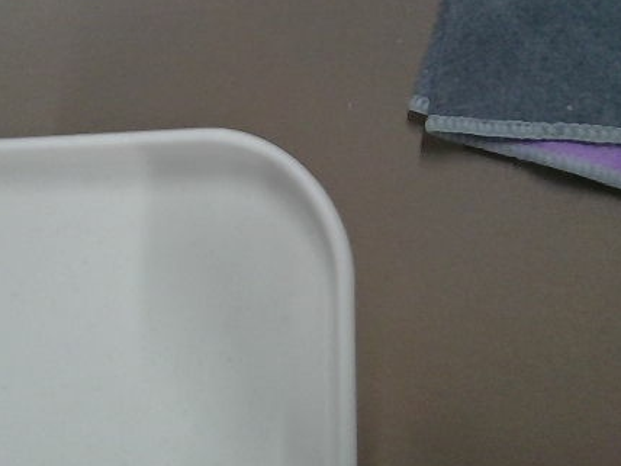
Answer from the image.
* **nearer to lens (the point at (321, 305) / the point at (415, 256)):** point at (321, 305)
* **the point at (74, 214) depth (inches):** 8.0
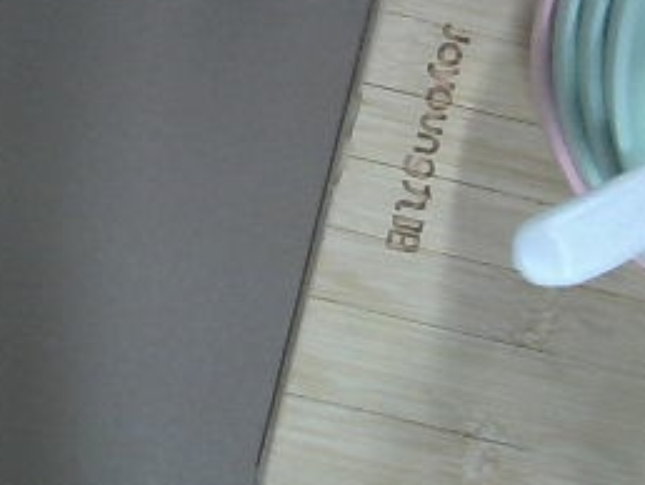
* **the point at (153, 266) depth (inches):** 14.4
